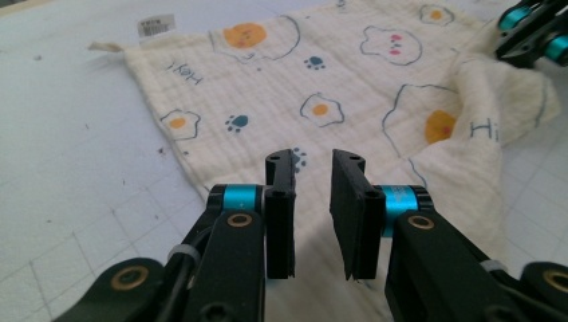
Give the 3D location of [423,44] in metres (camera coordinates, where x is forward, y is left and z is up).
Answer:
(0.246, -0.119, 0.099)

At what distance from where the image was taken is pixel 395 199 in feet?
0.259

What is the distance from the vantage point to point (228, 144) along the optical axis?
0.587 feet

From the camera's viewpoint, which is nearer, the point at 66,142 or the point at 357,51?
the point at 66,142

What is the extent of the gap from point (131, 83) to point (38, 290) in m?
0.142

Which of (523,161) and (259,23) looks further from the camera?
(259,23)

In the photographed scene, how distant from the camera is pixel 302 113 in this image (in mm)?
195

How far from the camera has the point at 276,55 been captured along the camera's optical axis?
0.234m

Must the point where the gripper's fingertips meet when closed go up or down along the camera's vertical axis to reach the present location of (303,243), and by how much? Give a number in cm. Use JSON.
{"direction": "down", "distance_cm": 3.3}

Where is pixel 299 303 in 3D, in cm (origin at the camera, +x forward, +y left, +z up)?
(12.6, -0.7, -6.2)

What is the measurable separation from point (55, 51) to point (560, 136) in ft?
1.234

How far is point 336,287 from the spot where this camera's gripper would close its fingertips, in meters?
0.054

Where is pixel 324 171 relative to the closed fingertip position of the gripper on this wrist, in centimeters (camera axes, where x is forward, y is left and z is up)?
(5.4, -1.4, 0.2)

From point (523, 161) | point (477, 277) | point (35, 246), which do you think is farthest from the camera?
point (523, 161)

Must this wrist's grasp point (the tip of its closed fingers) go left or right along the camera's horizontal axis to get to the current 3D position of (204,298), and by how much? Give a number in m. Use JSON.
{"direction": "left", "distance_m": 0.023}

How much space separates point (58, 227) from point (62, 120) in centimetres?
8.2

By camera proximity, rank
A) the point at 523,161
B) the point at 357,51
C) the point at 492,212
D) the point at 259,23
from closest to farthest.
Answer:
the point at 492,212 → the point at 523,161 → the point at 357,51 → the point at 259,23

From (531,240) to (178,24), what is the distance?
297 millimetres

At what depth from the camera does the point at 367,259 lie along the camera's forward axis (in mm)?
78

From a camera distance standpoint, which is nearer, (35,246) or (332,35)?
(35,246)

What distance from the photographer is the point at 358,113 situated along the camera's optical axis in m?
0.196

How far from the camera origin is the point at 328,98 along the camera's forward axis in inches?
8.05

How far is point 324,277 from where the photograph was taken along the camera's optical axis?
0.133m

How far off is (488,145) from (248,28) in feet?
0.686

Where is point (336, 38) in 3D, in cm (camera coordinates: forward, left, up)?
(25.0, -4.5, 10.6)

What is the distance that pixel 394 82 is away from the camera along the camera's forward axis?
0.216m

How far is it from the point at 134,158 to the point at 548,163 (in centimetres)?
24.7
